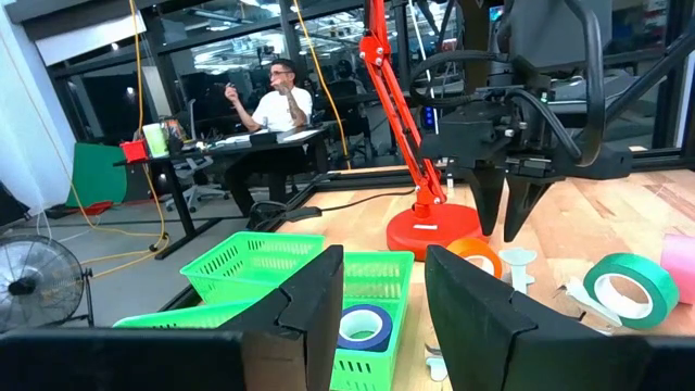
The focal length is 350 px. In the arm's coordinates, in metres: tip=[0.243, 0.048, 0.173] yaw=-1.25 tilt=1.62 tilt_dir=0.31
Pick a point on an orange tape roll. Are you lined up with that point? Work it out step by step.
Orange tape roll: at (469, 248)
Spot straight below the gripper: below the picture
Gap right in the picture ≈ 0.101 m
Gap up in the picture ≈ 0.247 m
Picture right, in the arm's axes = (cos(yaw), sin(yaw)) = (cos(-1.25), sin(-1.25)) = (0.315, -0.949)
Picture up, in the arm's axes = (-sin(yaw), cos(yaw)) = (0.949, 0.315)
Move = gap right * picture right + gap up * picture up = 0.101 * (0.315, -0.949) + 0.247 * (0.949, 0.315) = (0.266, -0.018) m
Goal = tip + move = (0.243, 0.048) + (0.266, -0.018) = (0.509, 0.030) m
Length of the move = sqrt(0.266^2 + (-0.018)^2) = 0.267 m
Lined up (within 0.02 m)? 0.267 >= 0.02, so no
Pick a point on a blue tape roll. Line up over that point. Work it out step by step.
Blue tape roll: at (365, 316)
Spot straight below the gripper: below the picture
Gap right in the picture ≈ -0.019 m
Gap up in the picture ≈ 0.203 m
Picture right, in the arm's axes = (cos(yaw), sin(yaw)) = (cos(-1.25), sin(-1.25)) = (0.315, -0.949)
Picture up, in the arm's axes = (-sin(yaw), cos(yaw)) = (0.949, 0.315)
Move = gap right * picture right + gap up * picture up = -0.019 * (0.315, -0.949) + 0.203 * (0.949, 0.315) = (0.187, 0.082) m
Goal = tip + move = (0.243, 0.048) + (0.187, 0.082) = (0.430, 0.130) m
Length of the move = sqrt(0.187^2 + 0.082^2) = 0.204 m
Lined up to begin with (within 0.02 m)? 0.204 >= 0.02, so no
